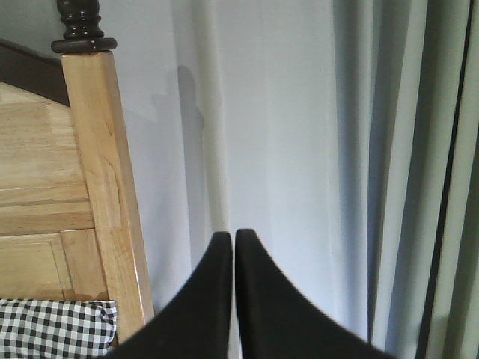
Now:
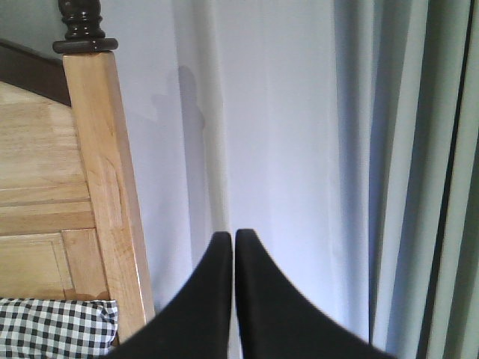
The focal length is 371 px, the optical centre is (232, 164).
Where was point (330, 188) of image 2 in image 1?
[329, 188]
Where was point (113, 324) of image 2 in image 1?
[112, 325]
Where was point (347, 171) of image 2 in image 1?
[347, 171]
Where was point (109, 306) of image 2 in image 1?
[108, 306]
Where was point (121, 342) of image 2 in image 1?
[120, 342]
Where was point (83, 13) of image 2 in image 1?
[82, 13]
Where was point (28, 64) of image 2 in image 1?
[27, 64]
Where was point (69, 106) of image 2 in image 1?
[68, 106]
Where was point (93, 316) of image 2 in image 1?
[92, 317]
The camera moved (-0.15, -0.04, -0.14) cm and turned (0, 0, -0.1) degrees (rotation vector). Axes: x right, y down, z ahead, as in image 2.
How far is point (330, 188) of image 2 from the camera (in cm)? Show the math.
In image 1: (329, 188)
Lens distortion: small
With the camera's turn undone = (329, 188) rotated by (0, 0, 0.1) degrees = (329, 188)
Shift in x = 329 - 330 = -1 px, too small to triangulate
Depth by eye ~ 74.5 cm
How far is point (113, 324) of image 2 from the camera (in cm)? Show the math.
In image 1: (112, 325)
Lens distortion: small
With the camera's turn undone = (112, 325) rotated by (0, 0, 0.1) degrees = (112, 325)
Shift in x = 112 - 113 = -1 px, too small to triangulate
Depth by eye ~ 69.8 cm
